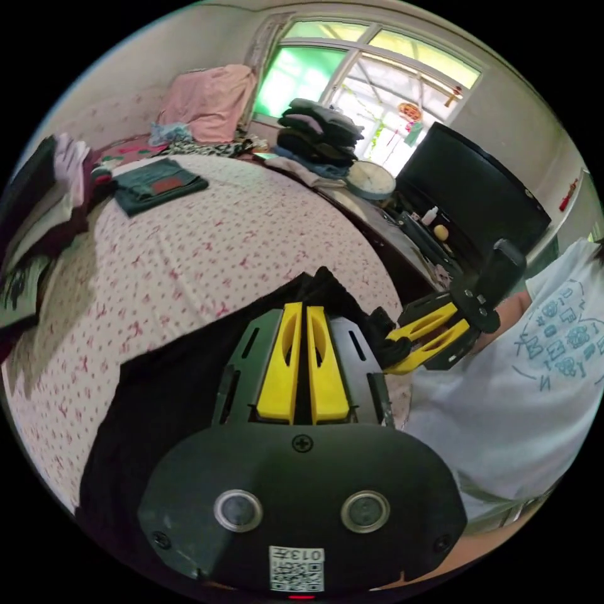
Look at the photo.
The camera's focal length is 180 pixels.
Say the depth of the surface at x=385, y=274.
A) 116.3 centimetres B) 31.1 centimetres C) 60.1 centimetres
C
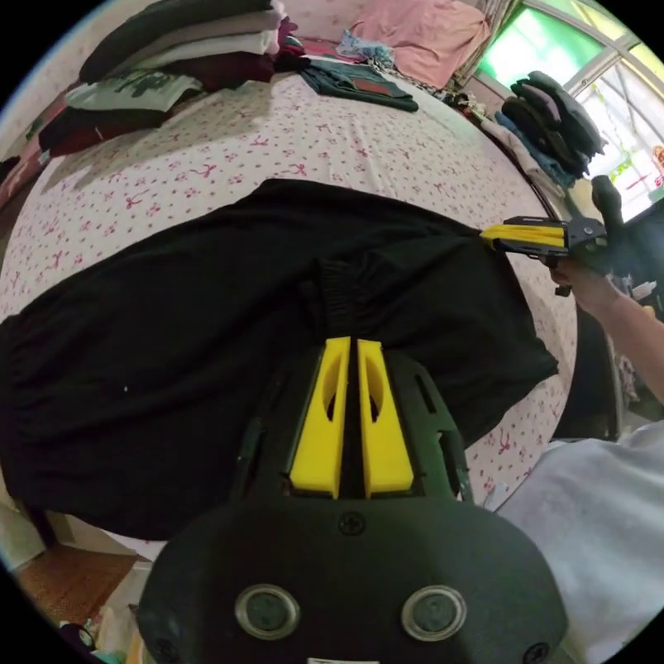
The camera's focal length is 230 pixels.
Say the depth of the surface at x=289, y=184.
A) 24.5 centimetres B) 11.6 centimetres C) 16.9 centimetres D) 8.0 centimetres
A
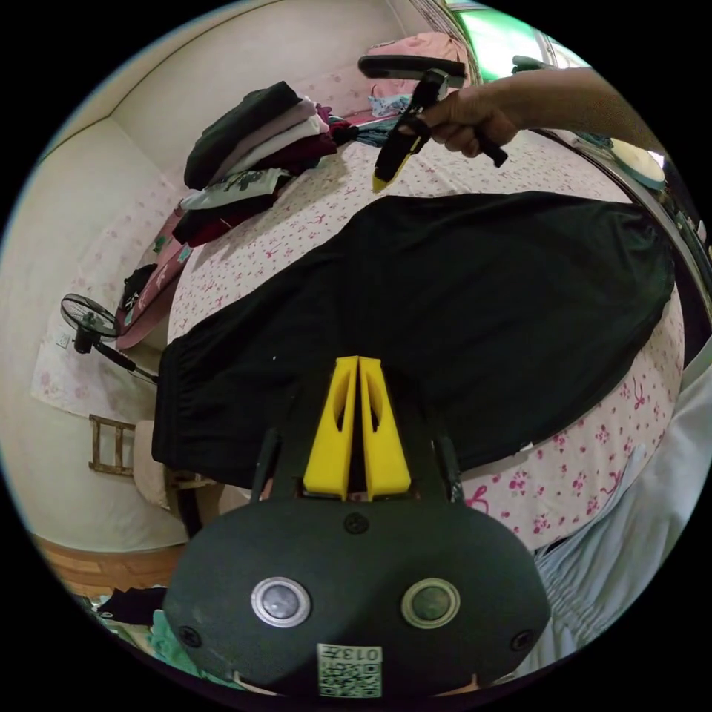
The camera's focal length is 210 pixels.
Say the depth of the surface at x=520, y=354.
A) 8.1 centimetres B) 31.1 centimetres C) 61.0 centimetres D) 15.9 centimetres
D
